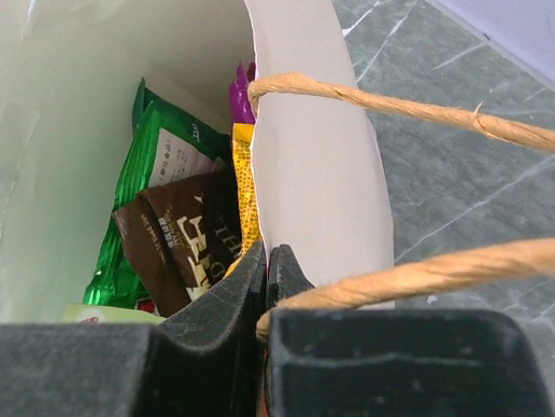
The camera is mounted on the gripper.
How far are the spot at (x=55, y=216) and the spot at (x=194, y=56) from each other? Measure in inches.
around 5.2 inches

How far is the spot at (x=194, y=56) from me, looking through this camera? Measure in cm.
around 27.5 centimetres

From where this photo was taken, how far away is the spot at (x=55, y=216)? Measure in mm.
around 256 millimetres

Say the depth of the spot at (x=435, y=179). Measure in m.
around 0.431 metres

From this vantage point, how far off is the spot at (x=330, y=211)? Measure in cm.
around 19.0 centimetres

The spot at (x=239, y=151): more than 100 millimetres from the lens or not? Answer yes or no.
yes

